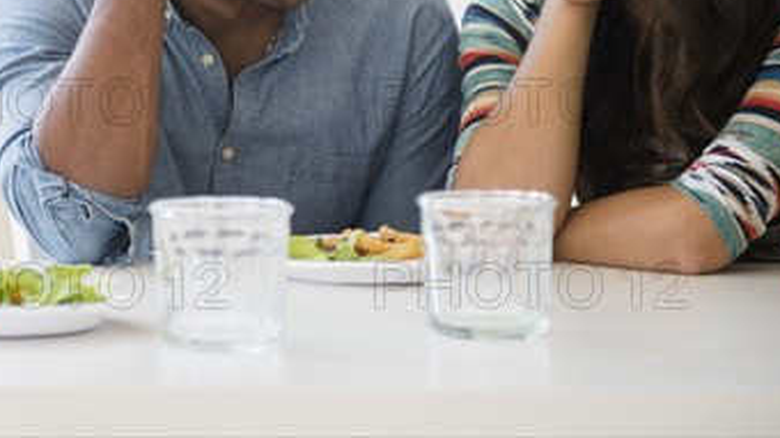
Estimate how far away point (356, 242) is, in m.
2.36
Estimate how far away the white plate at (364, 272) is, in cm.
230.4
